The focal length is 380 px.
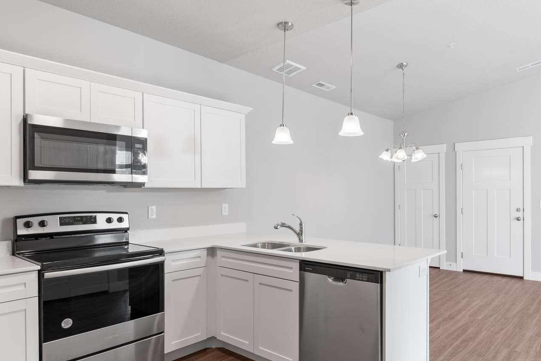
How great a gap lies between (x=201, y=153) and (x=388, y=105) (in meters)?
3.68

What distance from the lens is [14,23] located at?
9.45ft

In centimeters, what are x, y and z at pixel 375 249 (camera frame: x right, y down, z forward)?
(78, 51, 272)

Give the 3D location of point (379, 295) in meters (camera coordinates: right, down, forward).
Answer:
(0.62, 0.66, 2.08)

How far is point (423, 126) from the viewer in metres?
6.43

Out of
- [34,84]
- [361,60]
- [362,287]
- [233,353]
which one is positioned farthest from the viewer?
[361,60]

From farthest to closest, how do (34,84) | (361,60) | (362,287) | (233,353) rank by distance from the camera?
(361,60)
(233,353)
(34,84)
(362,287)

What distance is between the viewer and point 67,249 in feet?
9.34

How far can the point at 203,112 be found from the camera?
3508 millimetres

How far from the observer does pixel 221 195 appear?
13.1ft

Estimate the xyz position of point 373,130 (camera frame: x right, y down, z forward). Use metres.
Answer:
(1.77, -0.84, 6.35)

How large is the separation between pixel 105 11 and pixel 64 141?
3.55 ft

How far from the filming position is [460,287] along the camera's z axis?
4880 mm

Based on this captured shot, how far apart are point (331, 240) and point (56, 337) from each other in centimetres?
209

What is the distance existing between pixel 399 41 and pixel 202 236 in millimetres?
2840

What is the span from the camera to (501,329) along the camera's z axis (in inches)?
131

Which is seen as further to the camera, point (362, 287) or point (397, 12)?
point (397, 12)

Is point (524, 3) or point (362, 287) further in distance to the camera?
point (524, 3)

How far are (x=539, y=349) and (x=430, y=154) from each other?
390 cm

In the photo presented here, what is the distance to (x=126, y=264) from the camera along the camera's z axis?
2.63 metres

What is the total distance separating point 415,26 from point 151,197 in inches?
117

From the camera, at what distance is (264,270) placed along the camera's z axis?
2777mm

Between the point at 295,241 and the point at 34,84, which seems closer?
the point at 34,84
